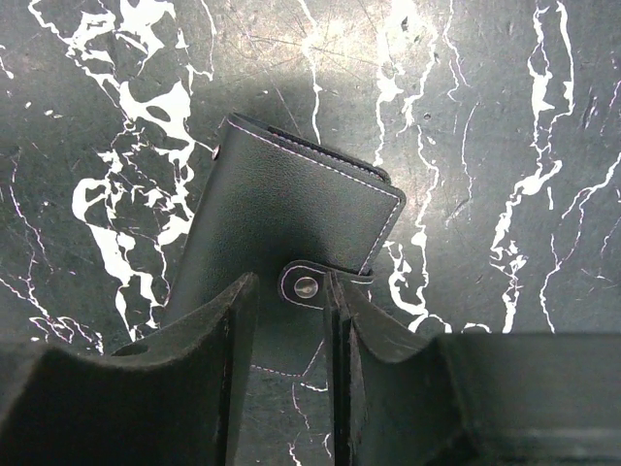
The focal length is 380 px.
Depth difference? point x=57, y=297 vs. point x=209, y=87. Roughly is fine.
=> Approximately 3 cm
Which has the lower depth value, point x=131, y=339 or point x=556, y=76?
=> Point x=556, y=76
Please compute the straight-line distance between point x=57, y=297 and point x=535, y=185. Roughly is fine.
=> Approximately 23 cm
